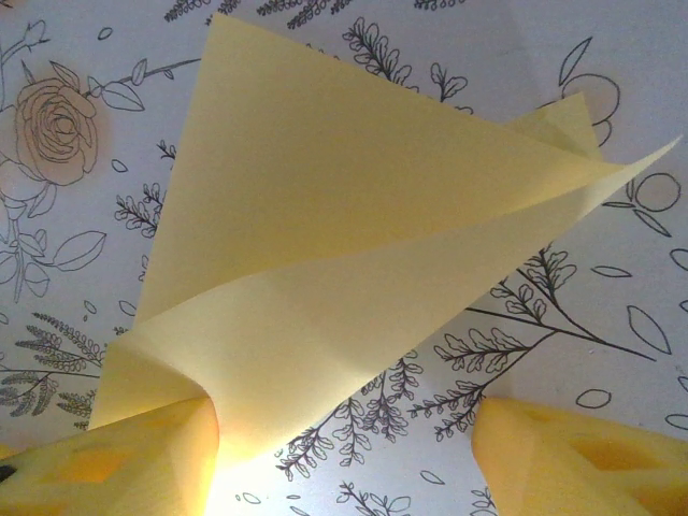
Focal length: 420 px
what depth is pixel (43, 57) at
Approx. 10.2 cm.
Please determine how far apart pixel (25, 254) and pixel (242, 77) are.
Approx. 8.2 cm.
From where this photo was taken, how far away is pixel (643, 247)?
Approx. 7.6 cm.
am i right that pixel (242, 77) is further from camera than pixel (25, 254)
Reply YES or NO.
NO.
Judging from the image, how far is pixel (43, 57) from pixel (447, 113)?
Approx. 9.9 cm.
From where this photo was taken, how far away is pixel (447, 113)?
Approx. 7.9 cm.
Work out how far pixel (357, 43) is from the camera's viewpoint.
Approx. 8.2 cm.
